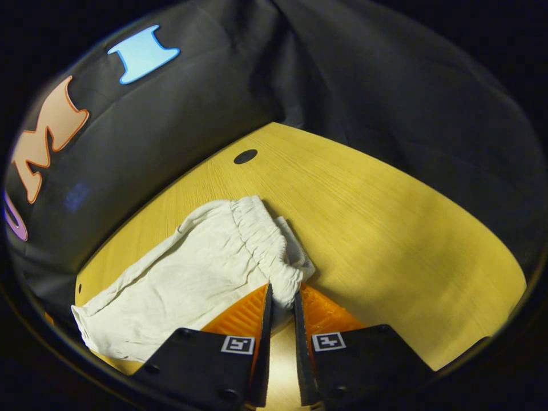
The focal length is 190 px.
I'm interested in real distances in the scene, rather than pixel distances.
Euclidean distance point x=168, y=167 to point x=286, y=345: 0.510 m
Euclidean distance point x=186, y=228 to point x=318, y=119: 0.517 m
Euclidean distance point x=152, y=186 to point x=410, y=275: 0.587 m
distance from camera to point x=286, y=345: 0.105 m
